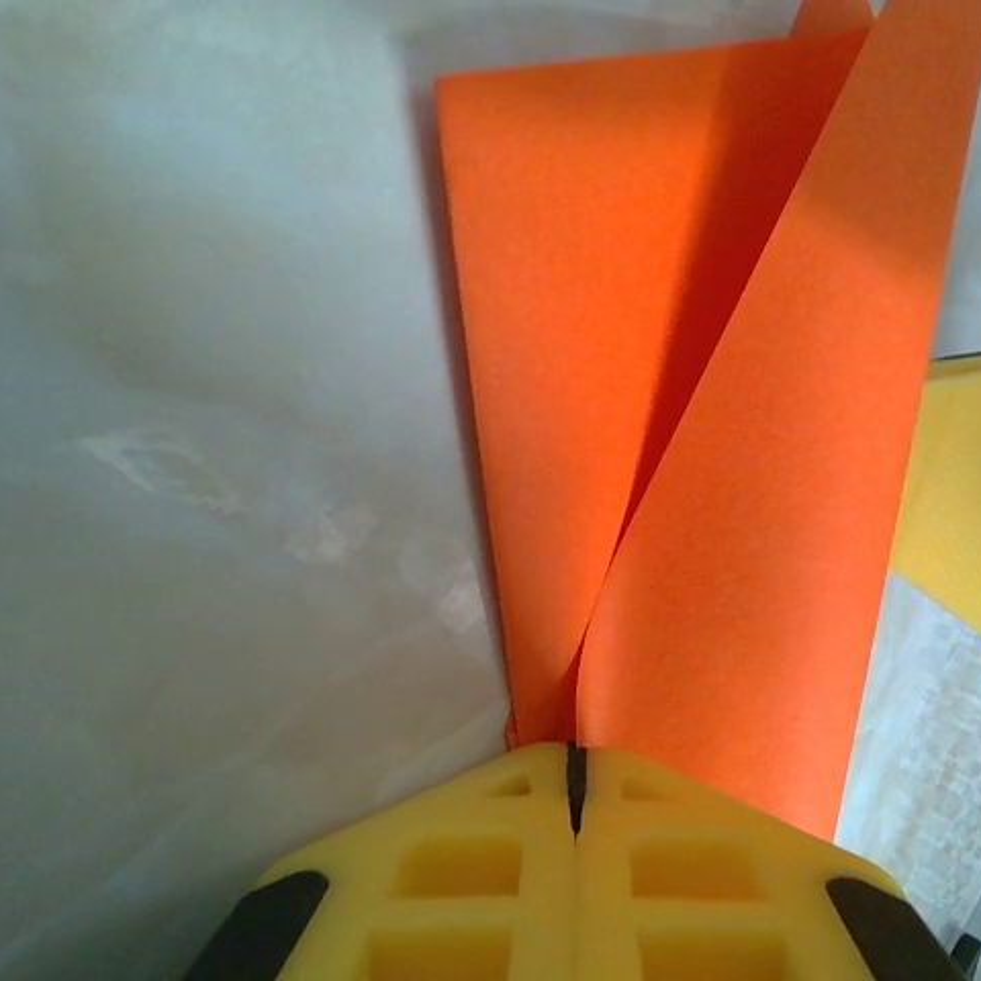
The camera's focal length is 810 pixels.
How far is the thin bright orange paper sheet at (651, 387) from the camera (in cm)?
8.4
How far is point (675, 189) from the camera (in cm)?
7.8
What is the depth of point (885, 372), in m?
0.09
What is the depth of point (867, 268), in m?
0.09
